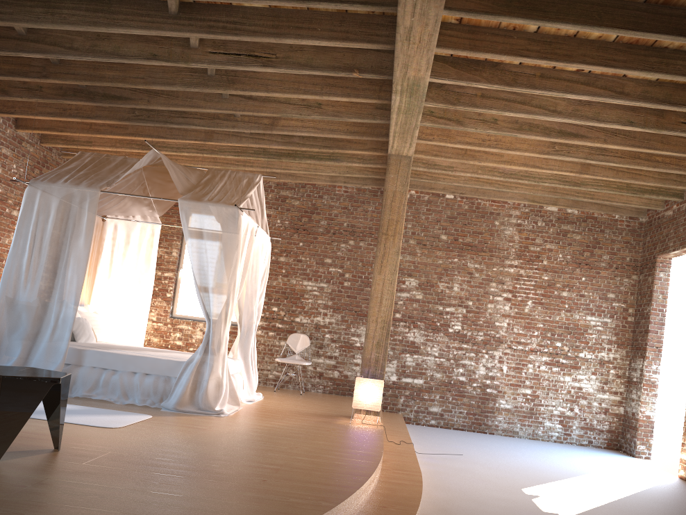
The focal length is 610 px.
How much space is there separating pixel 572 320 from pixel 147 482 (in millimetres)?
7753

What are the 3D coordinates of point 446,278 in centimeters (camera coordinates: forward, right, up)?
(968, 164, -33)

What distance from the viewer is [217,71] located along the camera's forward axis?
6.53 meters

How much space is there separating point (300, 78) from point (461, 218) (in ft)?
13.9

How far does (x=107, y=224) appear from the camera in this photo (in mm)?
8313

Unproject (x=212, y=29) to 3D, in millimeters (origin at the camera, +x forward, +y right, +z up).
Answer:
(5336, -1090, 1880)

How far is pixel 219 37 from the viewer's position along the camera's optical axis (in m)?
5.36

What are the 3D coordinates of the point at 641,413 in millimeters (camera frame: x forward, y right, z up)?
(8685, 4417, -2284)

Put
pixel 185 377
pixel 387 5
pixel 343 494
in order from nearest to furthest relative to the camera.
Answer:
1. pixel 343 494
2. pixel 387 5
3. pixel 185 377

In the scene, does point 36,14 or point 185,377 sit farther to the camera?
point 185,377

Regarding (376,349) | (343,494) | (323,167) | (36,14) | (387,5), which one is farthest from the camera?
(323,167)

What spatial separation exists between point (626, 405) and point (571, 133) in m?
4.73

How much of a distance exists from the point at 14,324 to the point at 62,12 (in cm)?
301

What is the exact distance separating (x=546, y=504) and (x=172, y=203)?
18.8 feet

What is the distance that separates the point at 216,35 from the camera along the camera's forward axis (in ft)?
17.5

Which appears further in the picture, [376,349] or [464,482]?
[376,349]

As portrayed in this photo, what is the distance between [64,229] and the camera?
21.1 feet

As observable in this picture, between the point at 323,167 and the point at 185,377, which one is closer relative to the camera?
the point at 185,377

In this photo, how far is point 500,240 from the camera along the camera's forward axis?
9.72 metres

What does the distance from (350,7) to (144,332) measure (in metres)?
5.18

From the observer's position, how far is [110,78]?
658cm

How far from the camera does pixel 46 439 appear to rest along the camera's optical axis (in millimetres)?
4119

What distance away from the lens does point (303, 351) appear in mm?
9647
